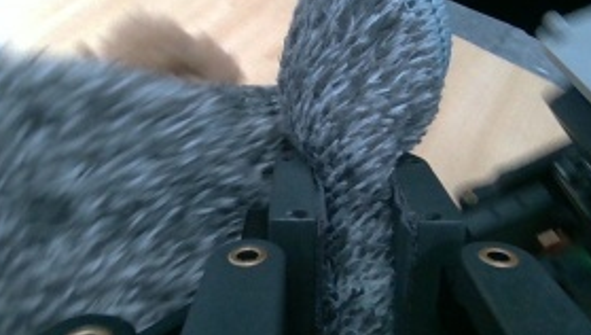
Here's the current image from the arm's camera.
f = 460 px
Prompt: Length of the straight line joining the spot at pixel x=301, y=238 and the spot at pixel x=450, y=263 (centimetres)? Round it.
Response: 3 cm

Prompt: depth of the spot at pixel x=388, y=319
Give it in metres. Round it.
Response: 0.09 m

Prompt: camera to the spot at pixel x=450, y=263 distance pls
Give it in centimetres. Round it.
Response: 8 cm

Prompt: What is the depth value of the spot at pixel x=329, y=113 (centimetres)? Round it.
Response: 10 cm

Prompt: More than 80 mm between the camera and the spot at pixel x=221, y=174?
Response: yep

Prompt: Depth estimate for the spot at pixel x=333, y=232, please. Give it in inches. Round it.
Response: 4 in

